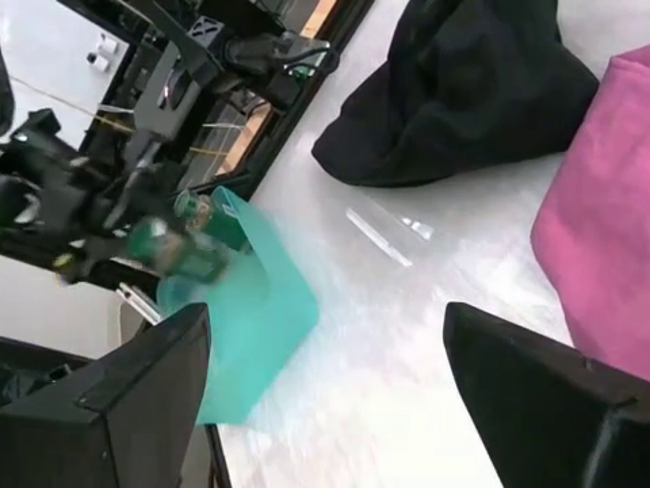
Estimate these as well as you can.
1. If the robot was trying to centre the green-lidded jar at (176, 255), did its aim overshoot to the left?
No.
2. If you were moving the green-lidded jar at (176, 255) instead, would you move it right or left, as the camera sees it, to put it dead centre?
Right.
